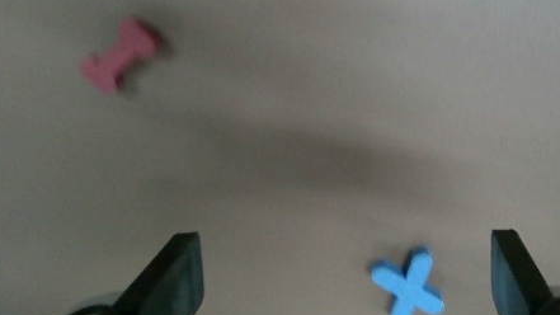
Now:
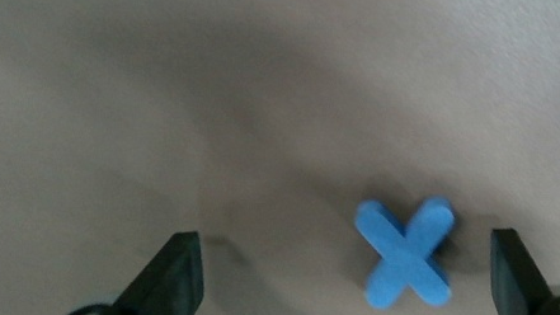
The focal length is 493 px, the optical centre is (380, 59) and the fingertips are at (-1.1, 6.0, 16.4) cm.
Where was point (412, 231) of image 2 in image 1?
[408, 273]
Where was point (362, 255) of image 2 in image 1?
[381, 294]
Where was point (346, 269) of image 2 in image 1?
[369, 306]
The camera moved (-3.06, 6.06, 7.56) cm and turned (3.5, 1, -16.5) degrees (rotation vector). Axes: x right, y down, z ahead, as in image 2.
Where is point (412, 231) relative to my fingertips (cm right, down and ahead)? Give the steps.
Same point in image 1: (408, 273)
Lens distortion: small
Corrected for the turn = (408, 273) rotated by (-3.5, -1, 16.5) degrees = (332, 307)
Disparity in x = 332 - 412 = -80 px
Pixels from centre = 332 - 380 = -48 px
Depth = (focal length * move right - pixels from centre * move ahead) / disparity = (493 * (-3.06) - (-48) * 7.56) / (-80) = (-1508.58 - (-362.88)) / (-80) = -1145.7 / (-80) = 14.3 cm
Right of the camera = (x - centre x) * depth / focal length = (412 - 380) * 14.3 / 493 = 0.9 cm
Down from the camera = (y - centre y) * depth / focal length = (231 - 59) * 14.3 / 493 = 5.0 cm
Offset = (right, down, depth) - fingertips = (0.9, 5.0, 14.3) - (-1.1, 6.0, 16.4) = (2.0, -1.0, -2.1) cm
Between the fingers? maybe
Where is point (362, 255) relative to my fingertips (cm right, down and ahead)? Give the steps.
Same point in image 1: (381, 294)
Lens distortion: small
Corrected for the turn = (381, 294) rotated by (-3.5, -1, 16.5) degrees = (299, 321)
Disparity in y = 321 - 255 = 66 px
Pixels from centre = 321 - 59 = 262 px
Depth = (focal length * move down - pixels from centre * move ahead) / disparity = (493 * 6.06 - 262 * 7.56) / 66 = (2987.58 - 1980.72) / 66 = 1006.86 / 66 = 15.3 cm
Right of the camera = (x - centre x) * depth / focal length = (362 - 380) * 15.3 / 493 = -0.6 cm
Down from the camera = (y - centre y) * depth / focal length = (255 - 59) * 15.3 / 493 = 6.1 cm
Offset = (right, down, depth) - fingertips = (-0.6, 6.1, 15.3) - (-1.1, 6.0, 16.4) = (0.5, 0.1, -1.1) cm
Between the fingers? yes
